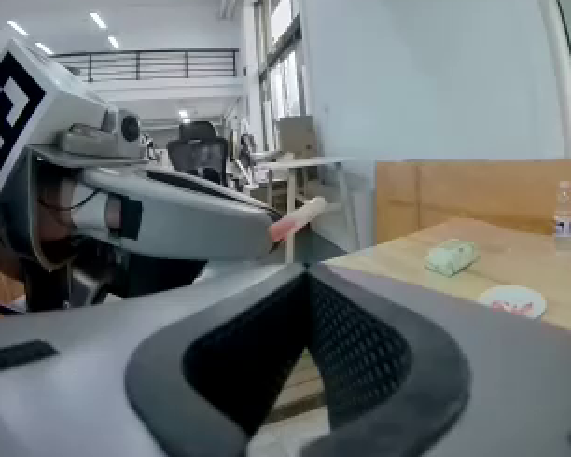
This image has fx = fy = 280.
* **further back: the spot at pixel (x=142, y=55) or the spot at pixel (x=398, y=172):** spot at pixel (x=142, y=55)
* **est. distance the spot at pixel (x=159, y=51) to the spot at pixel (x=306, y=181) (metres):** 4.96
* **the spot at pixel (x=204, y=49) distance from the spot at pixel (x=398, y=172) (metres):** 5.83
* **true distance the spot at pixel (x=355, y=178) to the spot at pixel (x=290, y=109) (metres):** 2.74
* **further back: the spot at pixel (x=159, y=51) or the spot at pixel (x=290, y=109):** spot at pixel (x=159, y=51)
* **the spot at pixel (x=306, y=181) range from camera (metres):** 3.04
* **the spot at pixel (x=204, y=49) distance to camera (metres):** 5.40
